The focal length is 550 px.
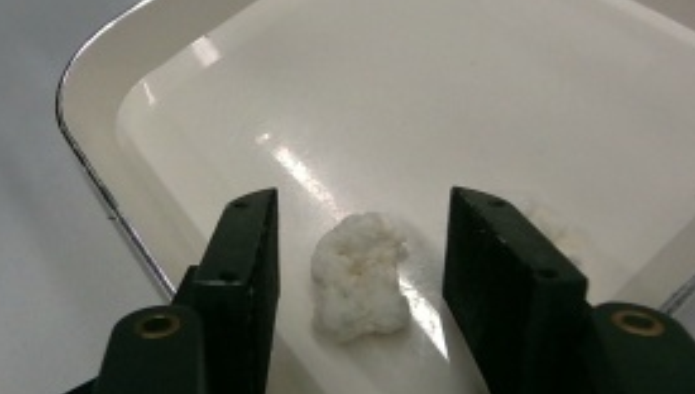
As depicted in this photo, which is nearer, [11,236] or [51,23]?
[11,236]

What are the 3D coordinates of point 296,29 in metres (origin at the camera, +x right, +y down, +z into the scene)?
(-0.016, -0.052, 0.169)

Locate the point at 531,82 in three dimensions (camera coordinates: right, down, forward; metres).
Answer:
(0.048, -0.030, 0.145)

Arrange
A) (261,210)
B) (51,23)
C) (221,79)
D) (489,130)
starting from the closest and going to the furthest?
1. (261,210)
2. (489,130)
3. (221,79)
4. (51,23)

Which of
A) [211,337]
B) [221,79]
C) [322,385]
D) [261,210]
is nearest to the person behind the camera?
[211,337]

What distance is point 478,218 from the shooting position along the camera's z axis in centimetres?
8.6

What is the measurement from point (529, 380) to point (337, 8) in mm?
131

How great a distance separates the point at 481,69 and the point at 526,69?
0.038 feet

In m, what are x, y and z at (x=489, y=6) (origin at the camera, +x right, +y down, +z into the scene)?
(0.041, -0.056, 0.162)

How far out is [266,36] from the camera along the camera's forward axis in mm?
169

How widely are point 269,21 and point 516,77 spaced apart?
0.078 metres

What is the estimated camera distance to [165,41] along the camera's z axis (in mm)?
165

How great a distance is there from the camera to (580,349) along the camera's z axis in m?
0.068

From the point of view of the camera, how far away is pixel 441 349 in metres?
0.113

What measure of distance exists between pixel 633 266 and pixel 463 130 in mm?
49

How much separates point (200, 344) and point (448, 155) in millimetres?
90

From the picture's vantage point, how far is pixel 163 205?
0.141 metres

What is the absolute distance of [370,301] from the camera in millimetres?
111

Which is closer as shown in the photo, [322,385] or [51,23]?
[322,385]

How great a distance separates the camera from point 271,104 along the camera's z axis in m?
0.154

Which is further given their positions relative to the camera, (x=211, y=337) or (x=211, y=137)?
(x=211, y=137)

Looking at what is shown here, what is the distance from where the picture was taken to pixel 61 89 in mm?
144
